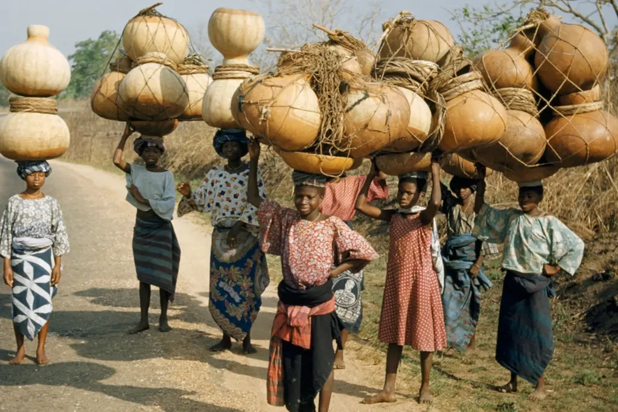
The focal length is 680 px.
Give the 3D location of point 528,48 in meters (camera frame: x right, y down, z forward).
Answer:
(1.42, -1.02, 4.36)

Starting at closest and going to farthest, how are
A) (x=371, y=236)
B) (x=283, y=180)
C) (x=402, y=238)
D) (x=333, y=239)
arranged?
(x=333, y=239), (x=402, y=238), (x=371, y=236), (x=283, y=180)

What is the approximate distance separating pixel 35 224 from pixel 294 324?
2.45 m

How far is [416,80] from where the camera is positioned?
395 centimetres

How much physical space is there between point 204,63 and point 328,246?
2.63 m

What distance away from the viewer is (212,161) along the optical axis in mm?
18297

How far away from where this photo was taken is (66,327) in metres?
6.18

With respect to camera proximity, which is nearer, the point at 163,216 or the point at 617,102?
the point at 163,216

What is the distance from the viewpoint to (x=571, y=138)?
13.9ft

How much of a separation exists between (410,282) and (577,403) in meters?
1.64

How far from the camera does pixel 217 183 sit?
552 cm

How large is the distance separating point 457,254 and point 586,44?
2.26 metres

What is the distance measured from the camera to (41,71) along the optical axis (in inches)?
194

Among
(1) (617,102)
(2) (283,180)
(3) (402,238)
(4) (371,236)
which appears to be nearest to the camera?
(3) (402,238)

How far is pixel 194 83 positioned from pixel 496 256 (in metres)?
4.85

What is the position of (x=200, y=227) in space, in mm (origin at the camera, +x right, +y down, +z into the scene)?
(-1973, 383, 12234)

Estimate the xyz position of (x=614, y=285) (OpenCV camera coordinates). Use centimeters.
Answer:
(318, 82, 704)

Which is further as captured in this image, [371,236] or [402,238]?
[371,236]

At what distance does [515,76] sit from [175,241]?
3407 millimetres

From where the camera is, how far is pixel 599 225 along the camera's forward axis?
815cm

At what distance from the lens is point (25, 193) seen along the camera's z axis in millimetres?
5234

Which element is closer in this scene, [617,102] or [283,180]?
[617,102]

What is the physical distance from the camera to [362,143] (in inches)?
140
